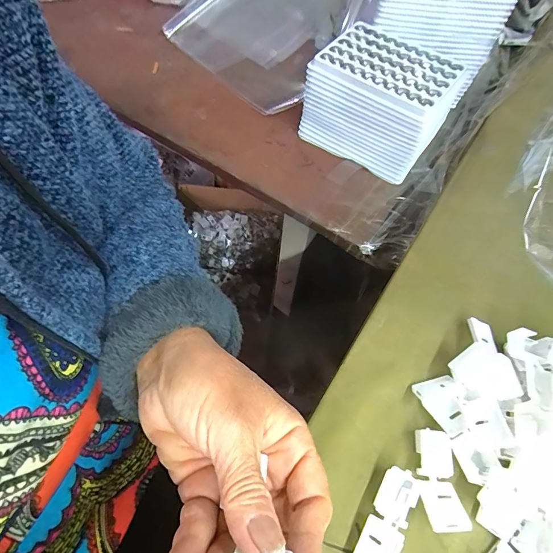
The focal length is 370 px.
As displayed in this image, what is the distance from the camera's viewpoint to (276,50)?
0.477m

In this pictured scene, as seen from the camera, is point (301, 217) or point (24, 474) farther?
point (301, 217)

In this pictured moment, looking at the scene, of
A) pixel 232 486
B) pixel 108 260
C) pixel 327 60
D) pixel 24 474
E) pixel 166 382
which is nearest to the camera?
pixel 232 486

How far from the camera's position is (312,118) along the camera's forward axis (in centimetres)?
39.5

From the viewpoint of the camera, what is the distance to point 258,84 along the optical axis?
18.34 inches

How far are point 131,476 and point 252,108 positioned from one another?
404mm

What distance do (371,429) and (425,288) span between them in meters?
0.114

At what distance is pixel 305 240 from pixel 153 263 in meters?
0.287

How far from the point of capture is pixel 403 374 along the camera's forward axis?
0.251m

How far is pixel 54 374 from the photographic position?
21.7 cm

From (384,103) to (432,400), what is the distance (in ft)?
0.822

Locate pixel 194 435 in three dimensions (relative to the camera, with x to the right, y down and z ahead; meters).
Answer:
(-0.039, 0.076, 0.177)

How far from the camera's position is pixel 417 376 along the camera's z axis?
25.0cm

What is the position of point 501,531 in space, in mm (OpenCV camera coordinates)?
(125, 141, 205)

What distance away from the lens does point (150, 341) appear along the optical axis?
0.204 meters

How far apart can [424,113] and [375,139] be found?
57 mm

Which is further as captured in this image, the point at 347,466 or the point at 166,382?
the point at 347,466

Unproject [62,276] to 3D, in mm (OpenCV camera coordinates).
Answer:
(-130, 0, 225)

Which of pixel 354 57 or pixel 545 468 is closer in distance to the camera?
pixel 545 468

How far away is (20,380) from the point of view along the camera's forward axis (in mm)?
198

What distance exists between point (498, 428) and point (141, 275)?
237 millimetres

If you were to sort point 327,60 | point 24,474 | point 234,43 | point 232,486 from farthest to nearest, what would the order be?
point 234,43 > point 327,60 > point 24,474 > point 232,486

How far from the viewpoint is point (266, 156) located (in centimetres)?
39.8
